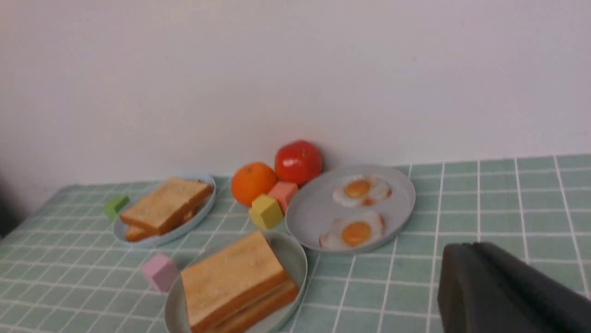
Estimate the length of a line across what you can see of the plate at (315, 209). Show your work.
Physical size ≈ 18.0 cm
Edge pixels: (288, 209), (412, 209)
Size in the image = 412 − 288 = 124 px
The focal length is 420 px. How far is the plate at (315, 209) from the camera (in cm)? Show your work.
Depth = focal length × physical size / size in the image = 420 × 18.0 / 124 = 61.0 cm
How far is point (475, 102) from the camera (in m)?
0.57
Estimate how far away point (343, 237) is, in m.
0.56
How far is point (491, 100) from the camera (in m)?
0.56
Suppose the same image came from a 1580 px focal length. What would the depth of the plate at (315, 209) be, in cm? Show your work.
Depth = focal length × physical size / size in the image = 1580 × 18.0 / 124 = 229.4 cm
